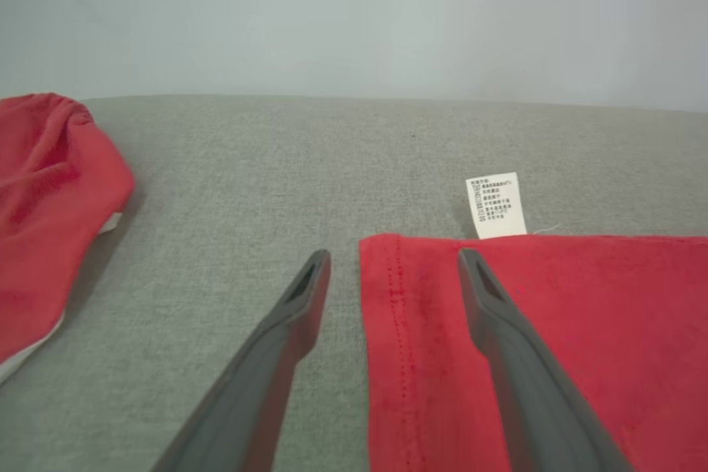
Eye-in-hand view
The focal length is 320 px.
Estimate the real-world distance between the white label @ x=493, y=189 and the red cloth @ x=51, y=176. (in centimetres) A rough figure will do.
21 centimeters

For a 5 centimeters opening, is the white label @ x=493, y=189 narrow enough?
yes

